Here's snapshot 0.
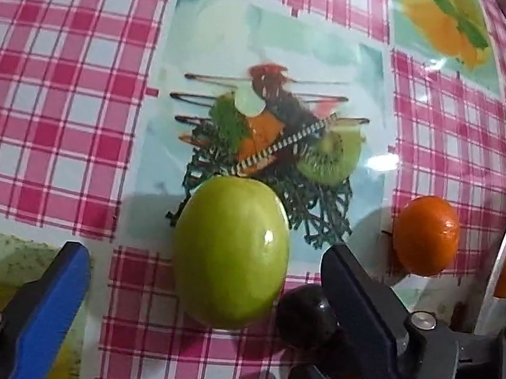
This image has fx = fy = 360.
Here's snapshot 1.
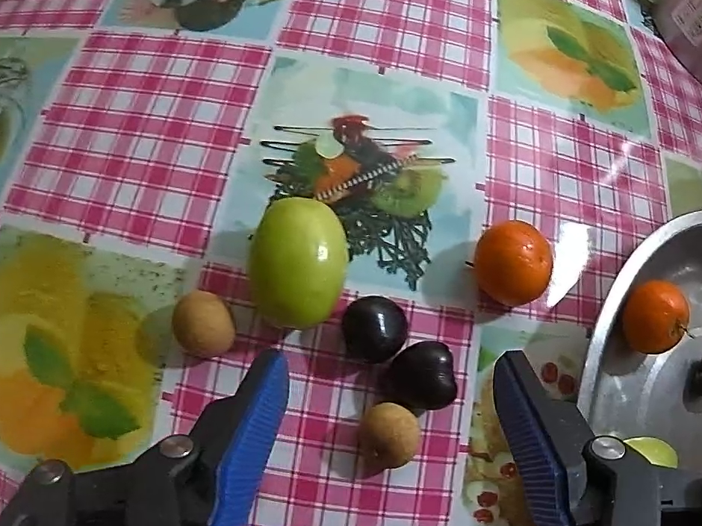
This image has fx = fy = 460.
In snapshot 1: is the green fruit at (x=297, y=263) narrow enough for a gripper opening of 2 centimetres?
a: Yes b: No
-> b
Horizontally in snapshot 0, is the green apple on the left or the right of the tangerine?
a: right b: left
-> b
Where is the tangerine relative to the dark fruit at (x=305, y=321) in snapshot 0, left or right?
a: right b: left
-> a
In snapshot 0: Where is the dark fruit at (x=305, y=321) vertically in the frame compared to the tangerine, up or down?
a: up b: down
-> b
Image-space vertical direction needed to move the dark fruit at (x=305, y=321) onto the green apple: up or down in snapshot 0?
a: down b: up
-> b
